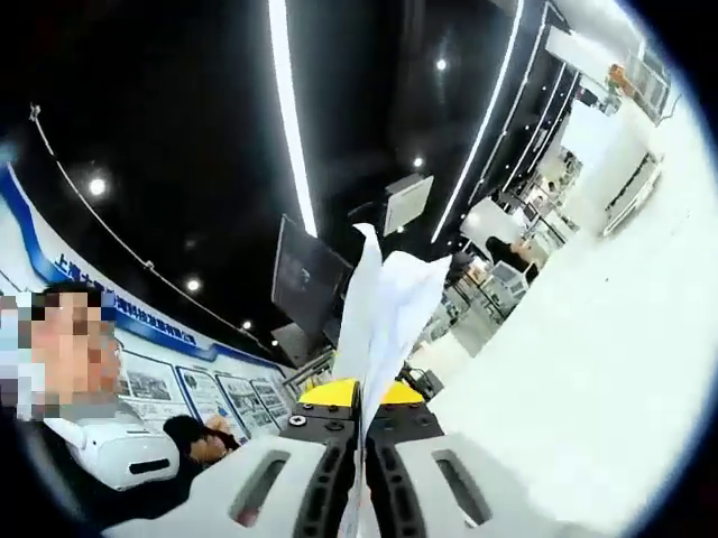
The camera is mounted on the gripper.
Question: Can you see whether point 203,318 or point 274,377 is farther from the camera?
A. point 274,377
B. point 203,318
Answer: A

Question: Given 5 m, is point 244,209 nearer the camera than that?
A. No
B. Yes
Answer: B

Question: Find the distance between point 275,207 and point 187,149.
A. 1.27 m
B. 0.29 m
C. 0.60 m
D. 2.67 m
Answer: A

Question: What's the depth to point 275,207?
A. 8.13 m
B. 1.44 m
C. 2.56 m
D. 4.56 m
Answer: C

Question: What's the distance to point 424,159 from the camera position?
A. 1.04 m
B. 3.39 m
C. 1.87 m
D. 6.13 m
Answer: B

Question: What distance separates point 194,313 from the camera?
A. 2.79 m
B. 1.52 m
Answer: A

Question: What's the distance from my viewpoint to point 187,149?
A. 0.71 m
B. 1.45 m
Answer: B

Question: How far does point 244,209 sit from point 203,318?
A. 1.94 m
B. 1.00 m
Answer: A

